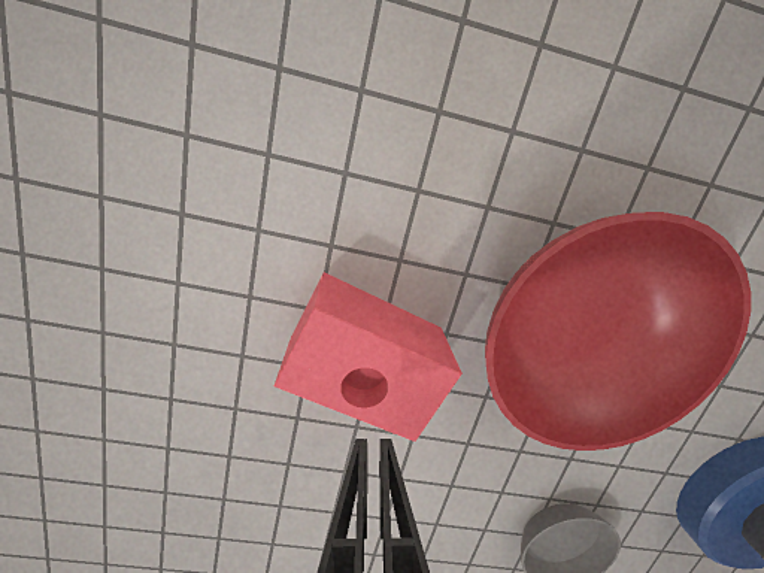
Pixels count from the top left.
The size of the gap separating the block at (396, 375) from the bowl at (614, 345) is 0.5 inches.
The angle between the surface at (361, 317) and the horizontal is 90°.
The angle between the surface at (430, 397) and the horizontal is 0°.
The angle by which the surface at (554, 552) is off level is 0°.
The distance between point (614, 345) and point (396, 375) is 4.8 inches.
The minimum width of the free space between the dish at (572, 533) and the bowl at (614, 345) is 2.7 inches.
